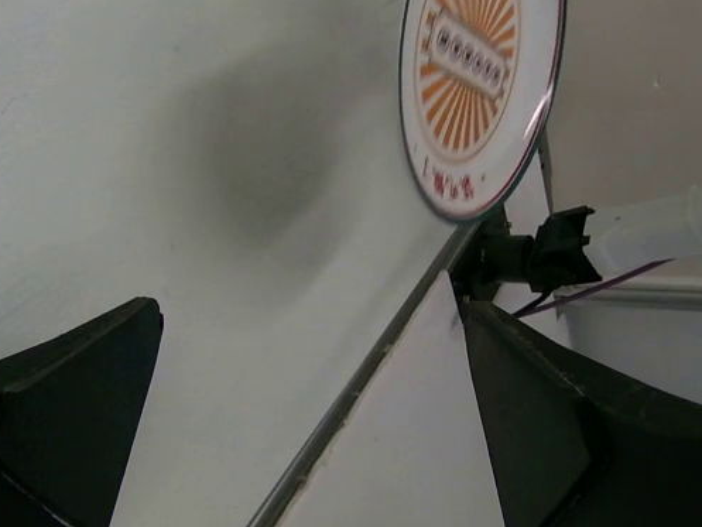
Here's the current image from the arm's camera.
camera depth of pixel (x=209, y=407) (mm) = 362
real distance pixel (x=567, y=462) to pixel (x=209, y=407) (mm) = 309
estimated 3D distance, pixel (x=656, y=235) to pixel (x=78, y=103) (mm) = 533
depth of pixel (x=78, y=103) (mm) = 283
